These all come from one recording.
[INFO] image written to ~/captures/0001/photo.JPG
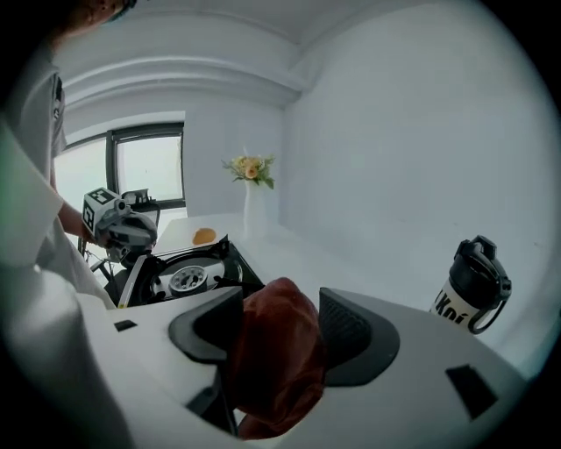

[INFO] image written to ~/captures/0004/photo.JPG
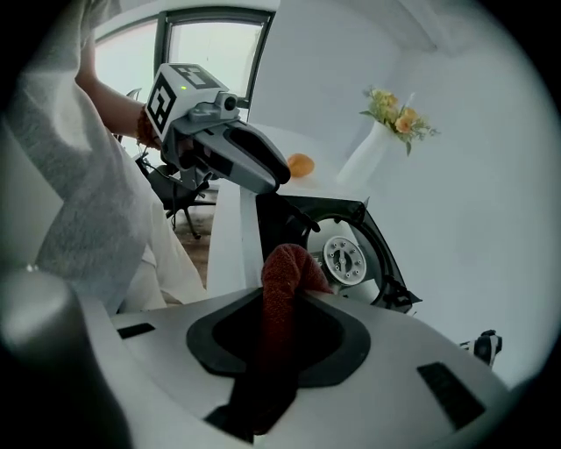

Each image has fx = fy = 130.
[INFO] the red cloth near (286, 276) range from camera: 10.0 cm
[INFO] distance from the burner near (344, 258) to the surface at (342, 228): 5.0 cm
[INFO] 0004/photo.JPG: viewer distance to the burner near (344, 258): 17.1 cm
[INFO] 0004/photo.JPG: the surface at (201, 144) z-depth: 10.9 cm
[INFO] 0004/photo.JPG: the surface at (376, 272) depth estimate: 16.5 cm
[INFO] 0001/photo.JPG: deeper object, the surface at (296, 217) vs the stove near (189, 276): the surface at (296, 217)
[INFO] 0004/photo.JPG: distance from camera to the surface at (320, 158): 53.6 cm
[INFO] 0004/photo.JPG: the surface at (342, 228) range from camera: 20.0 cm
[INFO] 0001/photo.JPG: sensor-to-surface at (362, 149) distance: 66.9 cm
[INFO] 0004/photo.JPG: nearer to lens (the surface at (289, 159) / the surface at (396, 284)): the surface at (396, 284)
